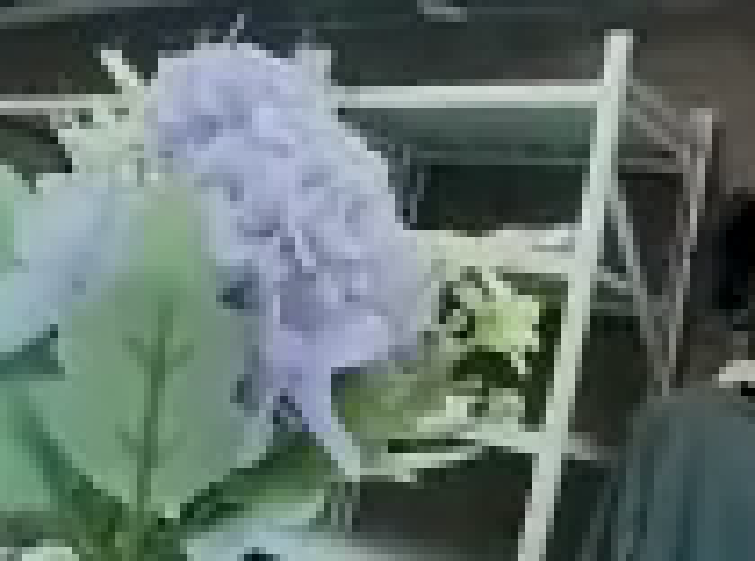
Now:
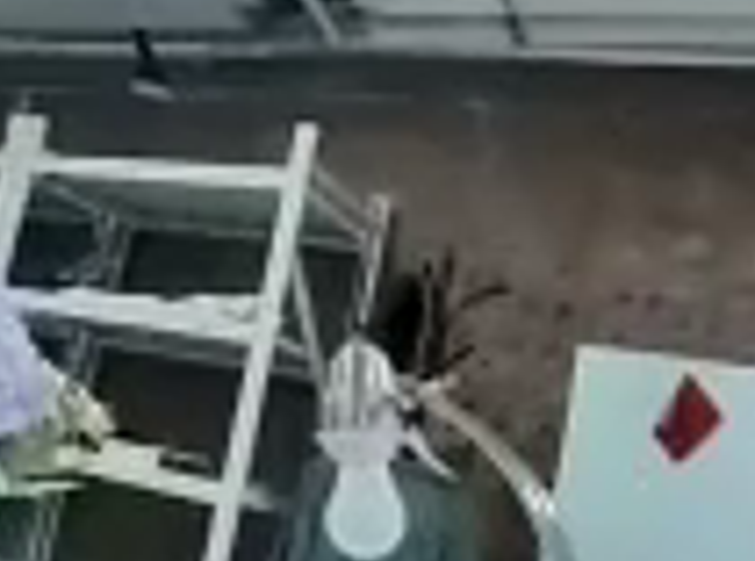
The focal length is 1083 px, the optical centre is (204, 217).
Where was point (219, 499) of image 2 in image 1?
[540, 450]
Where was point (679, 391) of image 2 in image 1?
out of view
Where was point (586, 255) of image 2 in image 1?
out of view
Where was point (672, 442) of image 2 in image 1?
out of view
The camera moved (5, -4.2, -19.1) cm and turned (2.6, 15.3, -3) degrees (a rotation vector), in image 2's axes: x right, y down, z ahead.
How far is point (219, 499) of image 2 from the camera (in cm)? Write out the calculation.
In image 1: (540, 450)
Lens distortion: too large to triangulate
Depth: about 269.4 cm
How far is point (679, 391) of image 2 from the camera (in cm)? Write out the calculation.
In image 1: out of view, so can't triangulate
Depth: about 230.1 cm
